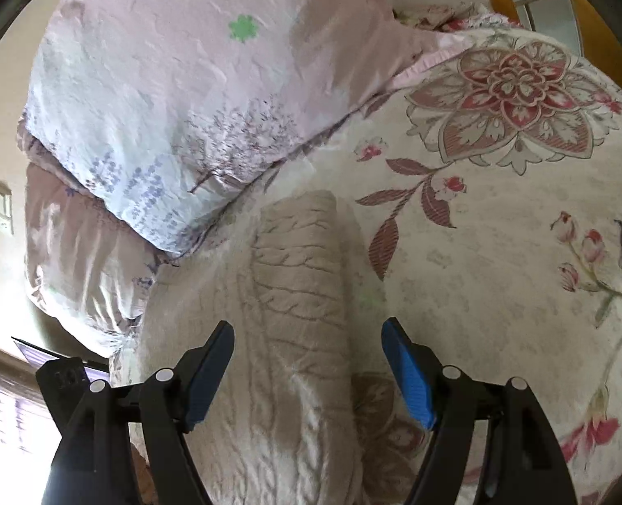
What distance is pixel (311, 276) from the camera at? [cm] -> 13.1cm
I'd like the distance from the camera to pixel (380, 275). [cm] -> 14.2cm
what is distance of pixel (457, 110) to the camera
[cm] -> 14.2cm
